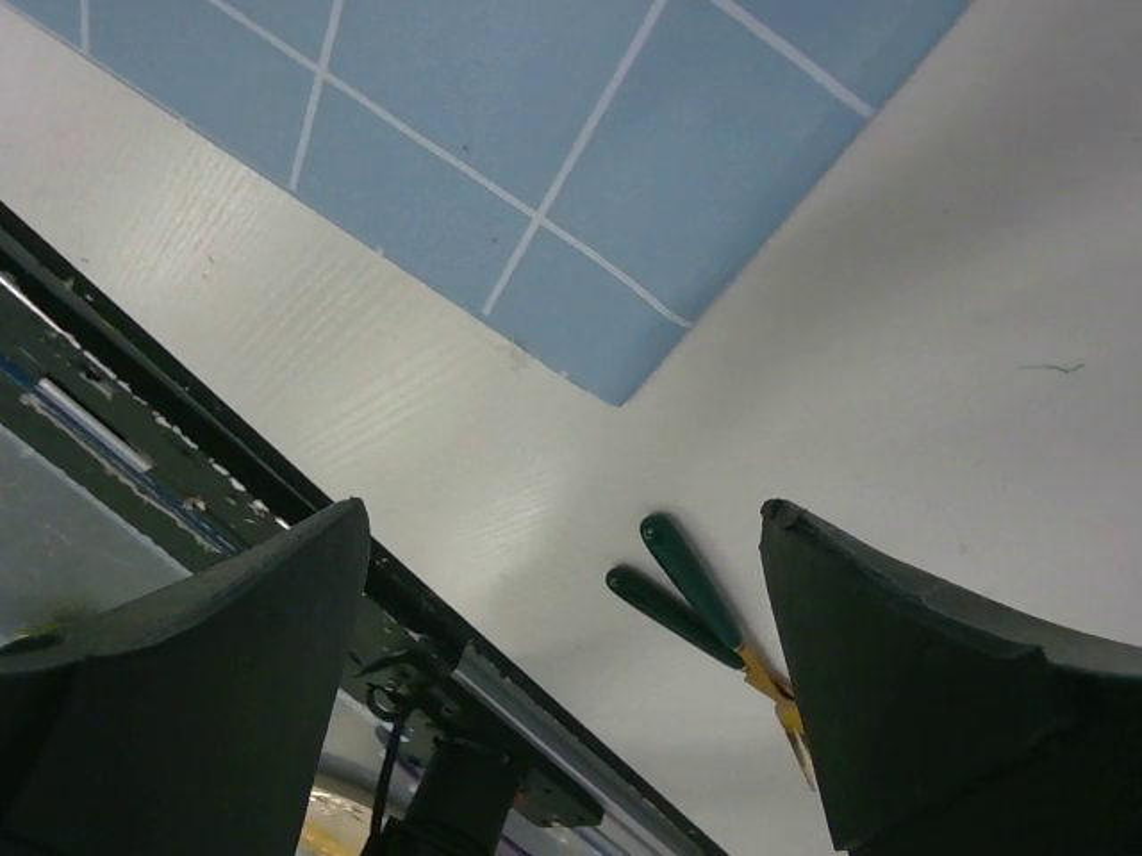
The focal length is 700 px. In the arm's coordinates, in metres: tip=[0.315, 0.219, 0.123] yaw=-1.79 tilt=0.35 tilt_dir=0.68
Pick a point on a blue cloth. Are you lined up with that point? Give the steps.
Blue cloth: pixel (573, 164)
Where the gripper would land: (654, 281)
Error right in the image ≈ -0.028 m
Error up in the image ≈ 0.036 m
Image right, in the arm's axes = (cos(yaw), sin(yaw)) = (cos(-1.79), sin(-1.79)) = (-0.217, -0.976)
Image up, in the arm's axes = (-sin(yaw), cos(yaw)) = (0.976, -0.217)
Move = error right · image right + error up · image up = -0.028 · (-0.217, -0.976) + 0.036 · (0.976, -0.217) = (0.041, 0.020) m
Target = tip + move = (0.315, 0.219) + (0.041, 0.020) = (0.356, 0.239) m
Distance to move = √(0.041² + 0.020²) = 0.046 m
Lined up (within 0.02 m)? 0.046 ≥ 0.02, so no
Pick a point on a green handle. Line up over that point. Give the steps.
Green handle: pixel (628, 584)
Where the gripper would land: (654, 281)
Error right in the image ≈ 0.000 m
Error up in the image ≈ -0.154 m
Image right, in the arm's axes = (cos(yaw), sin(yaw)) = (cos(-1.79), sin(-1.79)) = (-0.217, -0.976)
Image up, in the arm's axes = (-sin(yaw), cos(yaw)) = (0.976, -0.217)
Move = error right · image right + error up · image up = 0.000 · (-0.217, -0.976) + (-0.154) · (0.976, -0.217) = (-0.150, 0.033) m
Target = tip + move = (0.315, 0.219) + (-0.150, 0.033) = (0.165, 0.252) m
Distance to move = √((-0.150)² + 0.033²) = 0.154 m
Lined up already (within 0.02 m)? 0.154 ≥ 0.02, so no
